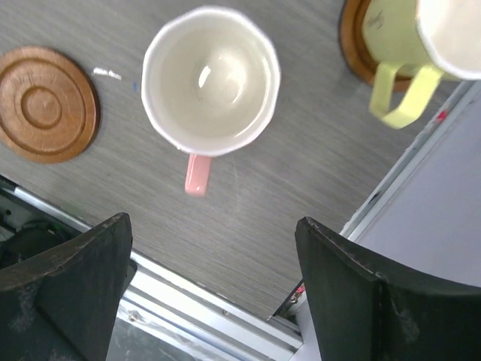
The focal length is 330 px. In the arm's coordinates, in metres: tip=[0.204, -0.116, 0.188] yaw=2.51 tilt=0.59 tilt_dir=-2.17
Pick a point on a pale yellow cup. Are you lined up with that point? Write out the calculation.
Pale yellow cup: at (434, 39)
Spot straight below the gripper: (218, 152)
Gap right in the picture ≈ 0.122 m
Gap up in the picture ≈ 0.087 m
Picture right, in the arm's axes = (cos(yaw), sin(yaw)) = (cos(2.51), sin(2.51)) = (-0.807, 0.590)
Picture up, in the arm's axes = (-sin(yaw), cos(yaw)) = (-0.590, -0.807)
Move = gap right × picture right + gap up × picture up = 0.122 × (-0.807, 0.590) + 0.087 × (-0.590, -0.807) = (-0.150, 0.002) m
Goal = tip + move = (0.204, -0.116) + (-0.150, 0.002) = (0.054, -0.114) m
Length of the move = √((-0.150)² + 0.002²) = 0.150 m
Lined up (within 0.02 m)? 0.150 ≥ 0.02, so no
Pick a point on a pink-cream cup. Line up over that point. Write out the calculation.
Pink-cream cup: at (210, 82)
Spot straight below the gripper: (218, 152)
Gap right in the picture ≈ -0.008 m
Gap up in the picture ≈ 0.066 m
Picture right, in the arm's axes = (cos(yaw), sin(yaw)) = (cos(2.51), sin(2.51)) = (-0.807, 0.590)
Picture up, in the arm's axes = (-sin(yaw), cos(yaw)) = (-0.590, -0.807)
Move = gap right × picture right + gap up × picture up = -0.008 × (-0.807, 0.590) + 0.066 × (-0.590, -0.807) = (-0.032, -0.058) m
Goal = tip + move = (0.204, -0.116) + (-0.032, -0.058) = (0.172, -0.174) m
Length of the move = √((-0.032)² + (-0.058)²) = 0.066 m
Already lined up (within 0.02 m)? 0.066 ≥ 0.02, so no
